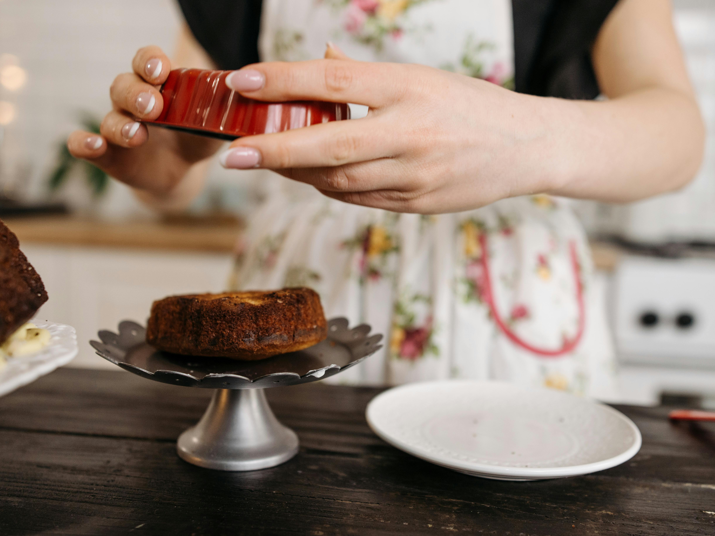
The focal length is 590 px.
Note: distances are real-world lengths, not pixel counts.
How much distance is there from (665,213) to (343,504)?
1.72 meters

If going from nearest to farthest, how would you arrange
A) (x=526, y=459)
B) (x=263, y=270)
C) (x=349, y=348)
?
(x=526, y=459), (x=349, y=348), (x=263, y=270)

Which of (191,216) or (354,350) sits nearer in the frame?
(354,350)

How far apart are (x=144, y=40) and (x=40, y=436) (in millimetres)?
1790

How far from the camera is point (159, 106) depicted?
0.47 m

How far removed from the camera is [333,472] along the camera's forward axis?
50 cm

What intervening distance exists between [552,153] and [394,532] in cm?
35

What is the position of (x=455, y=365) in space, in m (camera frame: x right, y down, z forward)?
(0.15, 0.14, 0.87)

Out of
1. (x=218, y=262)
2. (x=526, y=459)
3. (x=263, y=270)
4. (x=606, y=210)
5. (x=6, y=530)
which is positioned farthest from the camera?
(x=606, y=210)

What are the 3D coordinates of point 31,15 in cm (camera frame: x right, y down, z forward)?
(-114, -89, 207)

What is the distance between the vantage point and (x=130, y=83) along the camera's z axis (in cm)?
51

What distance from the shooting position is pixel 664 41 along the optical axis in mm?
796

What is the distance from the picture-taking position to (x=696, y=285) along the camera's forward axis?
1363 millimetres

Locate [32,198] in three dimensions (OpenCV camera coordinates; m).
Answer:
(-1.17, -0.25, 2.12)

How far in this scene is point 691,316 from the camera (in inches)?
53.1

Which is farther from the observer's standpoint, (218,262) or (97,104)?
(97,104)

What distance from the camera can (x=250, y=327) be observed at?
499mm

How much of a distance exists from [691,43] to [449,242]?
4.57ft

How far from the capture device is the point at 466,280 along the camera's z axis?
2.91 ft

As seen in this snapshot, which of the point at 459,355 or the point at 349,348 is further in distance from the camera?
the point at 459,355

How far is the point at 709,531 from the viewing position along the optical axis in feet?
1.37

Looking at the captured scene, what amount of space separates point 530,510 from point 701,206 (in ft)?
5.65

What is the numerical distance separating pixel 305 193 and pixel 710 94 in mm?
1454
